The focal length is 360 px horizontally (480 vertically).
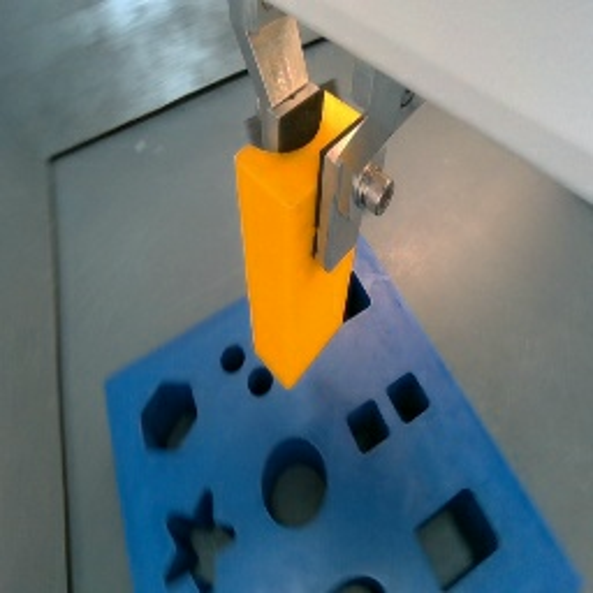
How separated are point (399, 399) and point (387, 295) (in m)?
0.060

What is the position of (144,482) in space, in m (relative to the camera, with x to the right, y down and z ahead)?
(-0.096, 0.092, 0.239)

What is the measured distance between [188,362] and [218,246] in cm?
13.9

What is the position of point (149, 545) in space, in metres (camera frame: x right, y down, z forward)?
(-0.087, 0.114, 0.222)

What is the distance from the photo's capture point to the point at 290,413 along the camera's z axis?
9.87 inches

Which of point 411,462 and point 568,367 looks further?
point 568,367

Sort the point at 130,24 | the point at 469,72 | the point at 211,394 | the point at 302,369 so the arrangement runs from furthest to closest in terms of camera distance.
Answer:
the point at 130,24
the point at 211,394
the point at 302,369
the point at 469,72

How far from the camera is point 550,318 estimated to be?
1.041 feet

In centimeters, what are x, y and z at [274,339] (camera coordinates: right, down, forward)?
(-0.7, 1.4, 17.4)

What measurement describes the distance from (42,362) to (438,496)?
0.337 meters

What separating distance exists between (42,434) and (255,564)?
20.4 cm

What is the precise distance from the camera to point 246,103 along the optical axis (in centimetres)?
50.0

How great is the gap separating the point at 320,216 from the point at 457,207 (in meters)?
0.308

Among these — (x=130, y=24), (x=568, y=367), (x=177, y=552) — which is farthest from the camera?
(x=130, y=24)

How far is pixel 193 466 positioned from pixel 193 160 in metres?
0.309

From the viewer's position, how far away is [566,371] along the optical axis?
29.5 cm

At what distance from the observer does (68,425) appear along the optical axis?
316 millimetres

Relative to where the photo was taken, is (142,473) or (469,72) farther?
(142,473)

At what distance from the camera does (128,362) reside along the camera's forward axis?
13.30 inches

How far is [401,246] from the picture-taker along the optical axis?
1.204 feet

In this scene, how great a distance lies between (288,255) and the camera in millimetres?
133

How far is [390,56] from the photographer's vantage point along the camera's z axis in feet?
0.244

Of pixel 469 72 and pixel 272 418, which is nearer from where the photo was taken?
pixel 469 72
